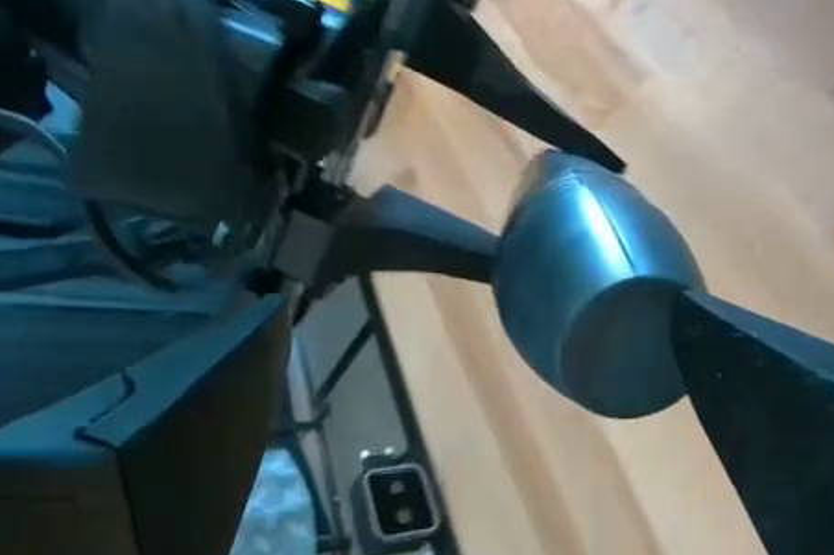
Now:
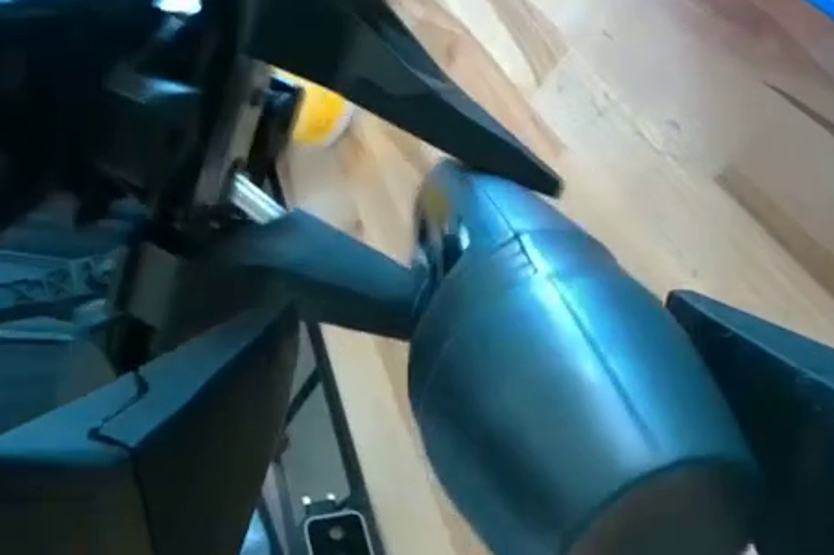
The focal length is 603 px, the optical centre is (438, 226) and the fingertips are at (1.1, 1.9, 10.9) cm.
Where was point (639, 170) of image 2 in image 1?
[737, 90]
